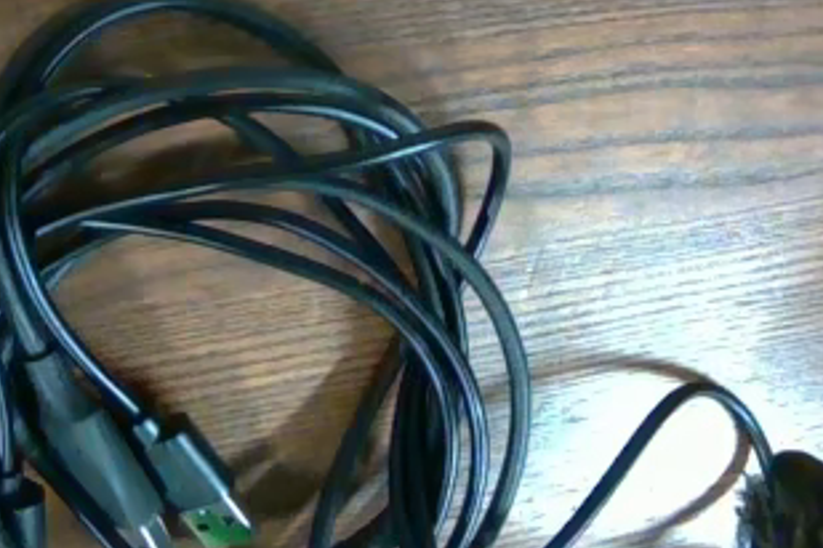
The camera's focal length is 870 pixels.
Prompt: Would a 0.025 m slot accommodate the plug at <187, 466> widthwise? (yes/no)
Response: Yes.

